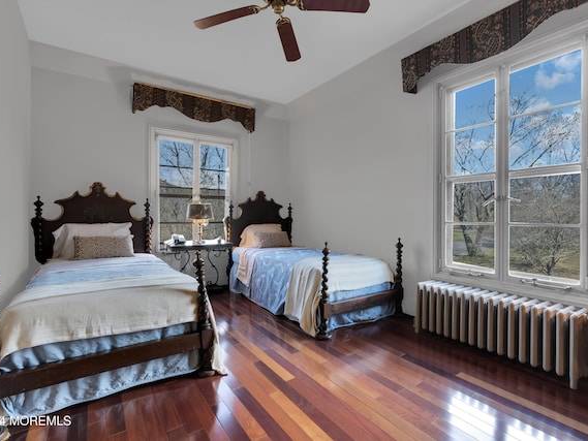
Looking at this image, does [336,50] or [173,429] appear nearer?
[173,429]

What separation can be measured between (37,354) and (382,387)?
2064 millimetres

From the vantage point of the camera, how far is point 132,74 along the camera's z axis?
4097 mm

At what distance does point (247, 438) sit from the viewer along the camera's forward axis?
5.14ft

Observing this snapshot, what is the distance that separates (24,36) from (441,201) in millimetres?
4643

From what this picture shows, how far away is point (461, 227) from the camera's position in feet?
10.0

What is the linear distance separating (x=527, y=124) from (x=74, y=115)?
4888mm

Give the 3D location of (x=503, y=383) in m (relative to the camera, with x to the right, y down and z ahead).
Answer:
(1.42, 1.10, 2.05)

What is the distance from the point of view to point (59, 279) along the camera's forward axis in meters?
2.37

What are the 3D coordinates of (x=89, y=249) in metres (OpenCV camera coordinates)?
(-2.25, 0.32, 3.42)

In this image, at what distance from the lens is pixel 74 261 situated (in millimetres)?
3258

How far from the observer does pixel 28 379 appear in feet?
5.45

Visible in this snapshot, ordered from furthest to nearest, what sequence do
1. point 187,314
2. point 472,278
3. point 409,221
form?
1. point 409,221
2. point 472,278
3. point 187,314

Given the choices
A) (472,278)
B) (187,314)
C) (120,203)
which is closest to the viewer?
(187,314)

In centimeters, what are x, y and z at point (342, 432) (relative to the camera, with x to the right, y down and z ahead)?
(25, 111, 160)

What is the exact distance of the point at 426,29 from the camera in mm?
3092

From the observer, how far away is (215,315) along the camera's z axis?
3489 mm

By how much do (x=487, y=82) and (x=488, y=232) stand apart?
1.43 meters

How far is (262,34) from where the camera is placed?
3.28 metres

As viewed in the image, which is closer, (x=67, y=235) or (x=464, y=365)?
(x=464, y=365)

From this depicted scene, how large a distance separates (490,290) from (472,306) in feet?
1.08

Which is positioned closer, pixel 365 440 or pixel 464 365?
pixel 365 440

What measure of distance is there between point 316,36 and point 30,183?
364 cm
